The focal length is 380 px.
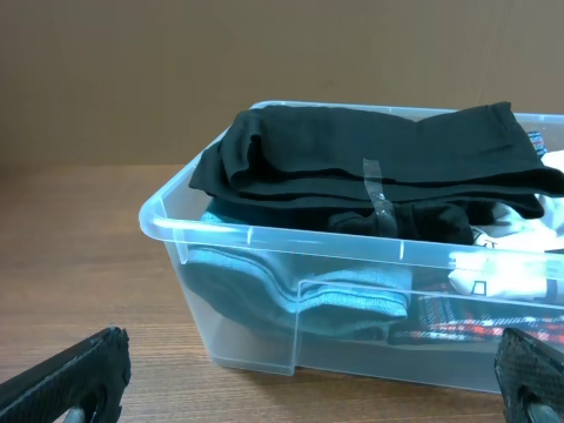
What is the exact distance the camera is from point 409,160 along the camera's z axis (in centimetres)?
27.8

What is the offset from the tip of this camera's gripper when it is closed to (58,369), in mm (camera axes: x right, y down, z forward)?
(-49, -4, -20)

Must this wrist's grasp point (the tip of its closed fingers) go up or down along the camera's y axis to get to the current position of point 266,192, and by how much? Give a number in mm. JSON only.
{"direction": "up", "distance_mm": 46}

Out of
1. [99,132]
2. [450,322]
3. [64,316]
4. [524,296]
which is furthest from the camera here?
[99,132]

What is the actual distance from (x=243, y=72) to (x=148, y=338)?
381 mm

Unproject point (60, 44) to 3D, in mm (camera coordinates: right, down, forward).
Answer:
(-297, -226, 540)

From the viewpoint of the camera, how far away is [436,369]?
9.91 inches

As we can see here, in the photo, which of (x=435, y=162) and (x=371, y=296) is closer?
(x=371, y=296)

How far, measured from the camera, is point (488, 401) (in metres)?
0.25

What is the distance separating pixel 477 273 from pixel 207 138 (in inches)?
19.26

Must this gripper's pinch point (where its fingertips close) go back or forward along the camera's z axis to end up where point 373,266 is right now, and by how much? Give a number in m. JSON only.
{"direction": "forward", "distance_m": 0.117}

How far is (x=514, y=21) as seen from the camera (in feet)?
1.60

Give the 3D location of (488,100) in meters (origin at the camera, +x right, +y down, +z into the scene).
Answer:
(0.311, -0.168, 0.548)

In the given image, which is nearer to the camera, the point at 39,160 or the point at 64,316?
the point at 64,316

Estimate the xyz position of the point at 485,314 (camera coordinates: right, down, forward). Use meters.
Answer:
(0.119, 0.060, 0.211)

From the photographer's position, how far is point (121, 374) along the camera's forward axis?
0.10 metres

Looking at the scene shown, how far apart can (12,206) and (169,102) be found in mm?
246

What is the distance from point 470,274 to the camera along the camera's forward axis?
19.0 cm

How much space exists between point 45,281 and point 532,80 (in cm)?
66.9

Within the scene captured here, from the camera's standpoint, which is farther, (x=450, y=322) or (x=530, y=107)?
(x=530, y=107)

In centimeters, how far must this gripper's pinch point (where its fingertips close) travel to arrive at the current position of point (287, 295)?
14.5

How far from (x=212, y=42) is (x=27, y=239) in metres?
0.33

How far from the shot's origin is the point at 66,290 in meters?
0.38

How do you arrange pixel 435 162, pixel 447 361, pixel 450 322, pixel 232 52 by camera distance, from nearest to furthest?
pixel 450 322
pixel 447 361
pixel 435 162
pixel 232 52

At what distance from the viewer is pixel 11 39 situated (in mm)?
540

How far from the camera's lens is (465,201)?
0.24 m

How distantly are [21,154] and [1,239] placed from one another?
23.2 centimetres
